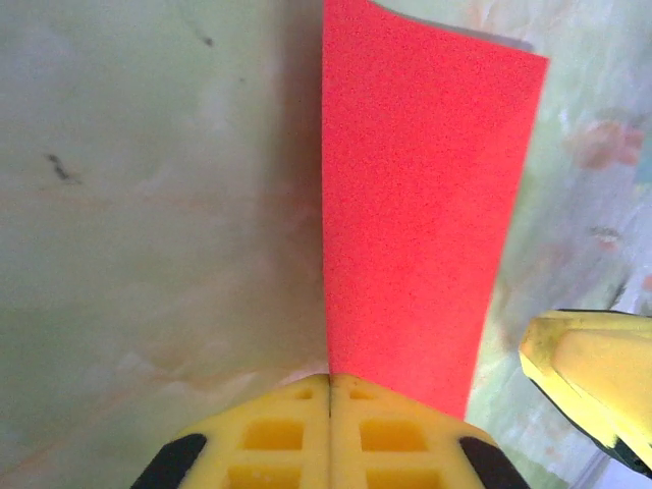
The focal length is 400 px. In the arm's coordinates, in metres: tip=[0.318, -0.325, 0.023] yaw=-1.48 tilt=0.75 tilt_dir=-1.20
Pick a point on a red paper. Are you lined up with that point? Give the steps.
Red paper: at (431, 107)
Where the gripper would land if lowered straight down: (308, 353)
Offset right in the picture: about 0.035 m
Offset up in the picture: about 0.059 m
Picture right, in the arm's axes = (cos(yaw), sin(yaw)) = (cos(-1.48), sin(-1.48)) = (0.091, -0.996)
Picture up, in the arm's axes = (-sin(yaw), cos(yaw)) = (0.996, 0.091)
Move = offset right * picture right + offset up * picture up = 0.035 * (0.091, -0.996) + 0.059 * (0.996, 0.091) = (0.062, -0.029) m
Goal = tip + move = (0.318, -0.325) + (0.062, -0.029) = (0.380, -0.354) m
Length of the move = sqrt(0.062^2 + (-0.029)^2) = 0.068 m
Lined up (within 0.02 m)? 0.068 >= 0.02, so no
